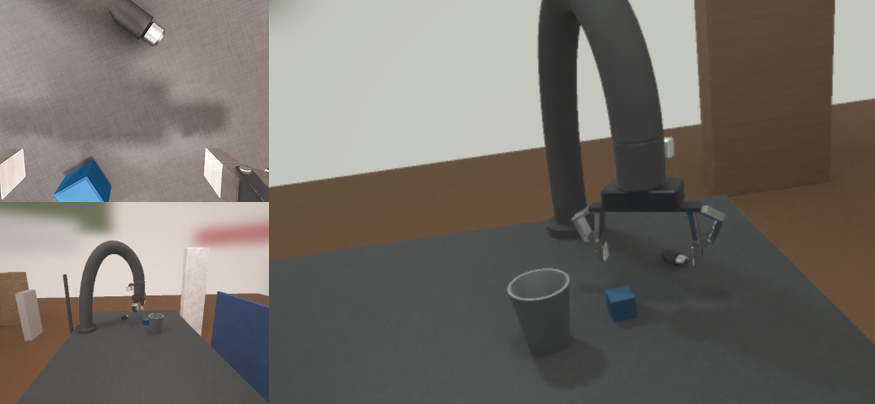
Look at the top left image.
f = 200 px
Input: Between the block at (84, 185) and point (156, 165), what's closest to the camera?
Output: The block at (84, 185) is in front.
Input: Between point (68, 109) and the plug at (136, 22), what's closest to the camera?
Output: The plug at (136, 22) is in front.
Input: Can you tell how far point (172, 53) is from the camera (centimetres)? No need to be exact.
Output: Close to 16 centimetres.
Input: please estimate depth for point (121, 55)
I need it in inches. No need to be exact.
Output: It's about 6 inches away.
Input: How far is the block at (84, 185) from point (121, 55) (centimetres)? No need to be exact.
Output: Just about 10 centimetres.
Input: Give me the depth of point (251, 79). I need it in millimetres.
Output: Around 164 millimetres.
